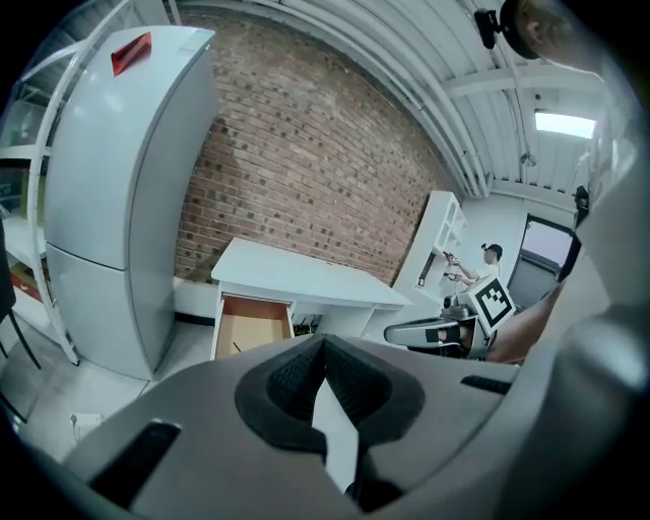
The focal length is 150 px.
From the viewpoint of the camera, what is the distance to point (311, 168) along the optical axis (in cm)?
100.1

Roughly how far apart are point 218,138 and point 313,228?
0.896 m

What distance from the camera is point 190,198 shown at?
73.3 centimetres

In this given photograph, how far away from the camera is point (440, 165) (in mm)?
1586

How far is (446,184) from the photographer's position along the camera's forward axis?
1.774 meters

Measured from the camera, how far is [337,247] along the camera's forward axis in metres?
1.331

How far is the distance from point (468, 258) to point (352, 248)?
2.530 metres

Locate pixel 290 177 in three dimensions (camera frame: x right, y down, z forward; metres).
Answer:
(-0.237, -0.577, 0.968)

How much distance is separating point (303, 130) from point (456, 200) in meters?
1.825

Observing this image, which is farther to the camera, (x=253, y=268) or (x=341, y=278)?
(x=341, y=278)

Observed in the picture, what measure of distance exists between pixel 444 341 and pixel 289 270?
70.5cm

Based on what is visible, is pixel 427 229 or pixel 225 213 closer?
pixel 225 213

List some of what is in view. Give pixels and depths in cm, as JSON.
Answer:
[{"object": "drawer", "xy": [252, 328], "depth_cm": 61.9}]

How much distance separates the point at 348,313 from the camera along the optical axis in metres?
1.092

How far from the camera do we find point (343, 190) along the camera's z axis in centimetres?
116.7

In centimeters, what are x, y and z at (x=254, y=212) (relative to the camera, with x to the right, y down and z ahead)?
(-47.4, -32.2, 94.9)

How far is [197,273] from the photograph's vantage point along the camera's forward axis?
2.950 ft

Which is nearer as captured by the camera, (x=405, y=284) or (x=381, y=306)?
(x=381, y=306)
